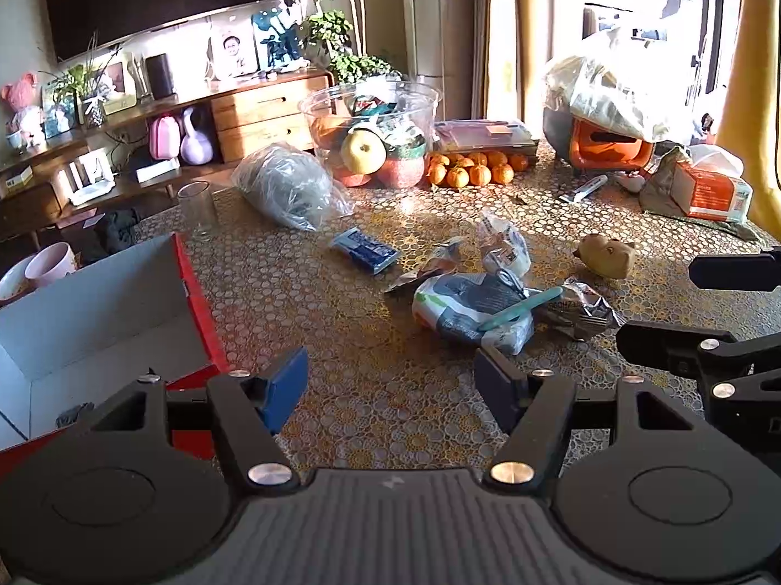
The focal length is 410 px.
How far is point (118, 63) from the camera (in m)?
1.478
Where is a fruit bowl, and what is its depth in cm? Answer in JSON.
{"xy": [373, 135], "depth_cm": 60.9}
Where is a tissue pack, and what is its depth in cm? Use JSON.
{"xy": [711, 193], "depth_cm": 51.7}
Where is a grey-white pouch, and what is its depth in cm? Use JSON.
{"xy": [467, 308], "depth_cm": 39.4}
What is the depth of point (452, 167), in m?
0.687
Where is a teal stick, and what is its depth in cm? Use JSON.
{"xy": [519, 308], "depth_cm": 37.4}
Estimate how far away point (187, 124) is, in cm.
156.0
